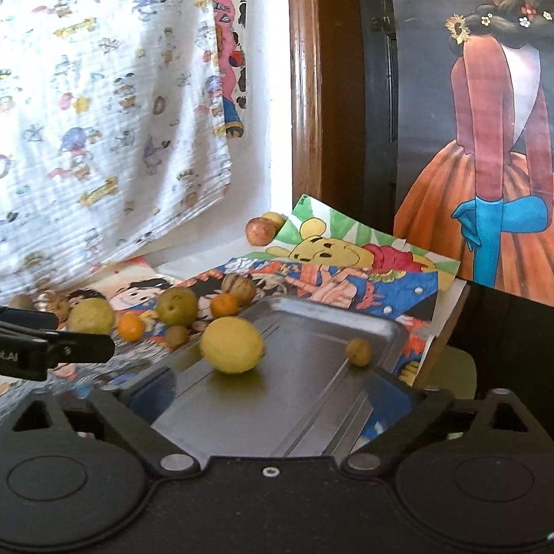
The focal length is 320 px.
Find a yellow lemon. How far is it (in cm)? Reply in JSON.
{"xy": [232, 345], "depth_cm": 29.2}
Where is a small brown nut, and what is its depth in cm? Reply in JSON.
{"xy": [358, 352], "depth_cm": 30.4}
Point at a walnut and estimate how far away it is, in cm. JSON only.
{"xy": [239, 288], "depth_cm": 42.0}
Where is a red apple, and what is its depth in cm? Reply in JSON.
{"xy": [260, 230], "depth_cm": 65.5}
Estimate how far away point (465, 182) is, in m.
0.63
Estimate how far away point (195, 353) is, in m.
0.33
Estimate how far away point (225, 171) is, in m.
0.60
